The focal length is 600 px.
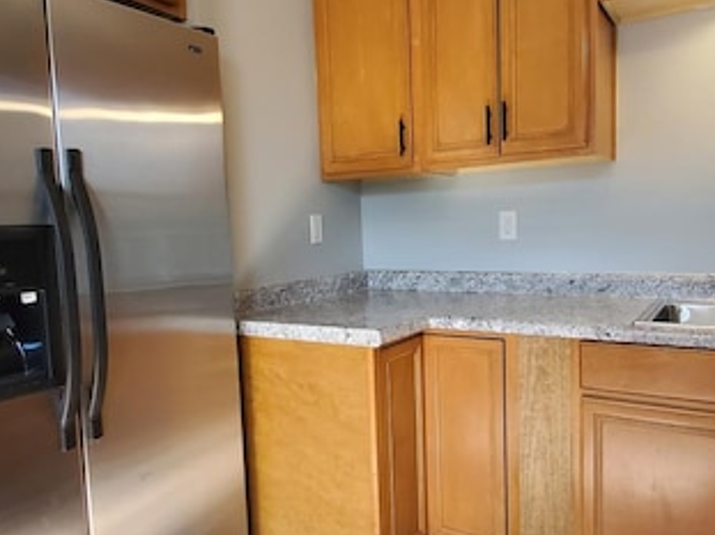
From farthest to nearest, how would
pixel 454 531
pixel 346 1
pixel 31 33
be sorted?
pixel 346 1
pixel 454 531
pixel 31 33

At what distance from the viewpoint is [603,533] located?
5.48 ft

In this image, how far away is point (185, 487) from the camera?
1667 mm

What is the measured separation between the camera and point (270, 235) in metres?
2.20

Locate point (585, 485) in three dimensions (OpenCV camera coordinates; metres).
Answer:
(0.64, 0.62, 1.68)

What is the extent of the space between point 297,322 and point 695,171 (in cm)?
142

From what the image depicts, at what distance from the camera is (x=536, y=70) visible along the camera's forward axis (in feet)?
6.41

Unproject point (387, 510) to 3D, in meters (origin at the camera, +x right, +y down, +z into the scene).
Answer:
(0.09, 0.72, 1.75)

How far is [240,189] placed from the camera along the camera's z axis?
6.81 feet

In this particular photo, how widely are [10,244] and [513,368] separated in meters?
1.34

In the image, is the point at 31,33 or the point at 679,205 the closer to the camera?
the point at 31,33

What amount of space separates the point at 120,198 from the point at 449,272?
1.45 metres

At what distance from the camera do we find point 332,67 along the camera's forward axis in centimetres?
236

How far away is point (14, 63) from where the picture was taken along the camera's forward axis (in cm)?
128

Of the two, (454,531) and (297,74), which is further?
(297,74)

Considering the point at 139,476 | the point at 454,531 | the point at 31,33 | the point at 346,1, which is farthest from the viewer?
the point at 346,1

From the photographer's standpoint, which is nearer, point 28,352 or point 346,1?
point 28,352

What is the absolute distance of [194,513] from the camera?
1702mm

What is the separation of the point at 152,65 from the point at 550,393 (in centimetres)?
141

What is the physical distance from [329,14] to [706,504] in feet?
6.75

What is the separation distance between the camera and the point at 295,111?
232 centimetres

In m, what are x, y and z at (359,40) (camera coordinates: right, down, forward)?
(0.01, -0.87, 2.28)

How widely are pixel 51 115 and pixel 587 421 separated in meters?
1.56
